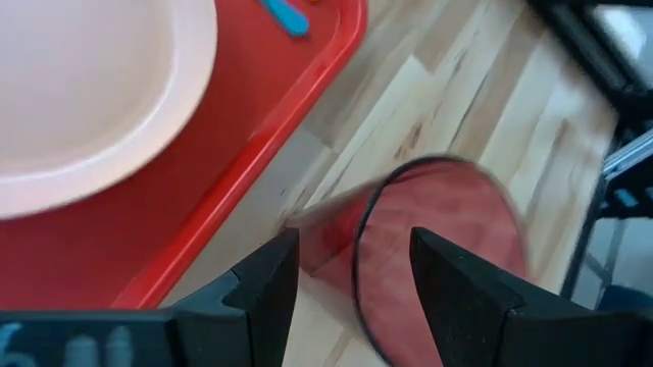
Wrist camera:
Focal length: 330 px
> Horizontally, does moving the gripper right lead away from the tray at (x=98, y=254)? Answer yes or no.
Yes
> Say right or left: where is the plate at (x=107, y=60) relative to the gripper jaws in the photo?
Left
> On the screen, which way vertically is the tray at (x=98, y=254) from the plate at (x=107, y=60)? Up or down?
Down
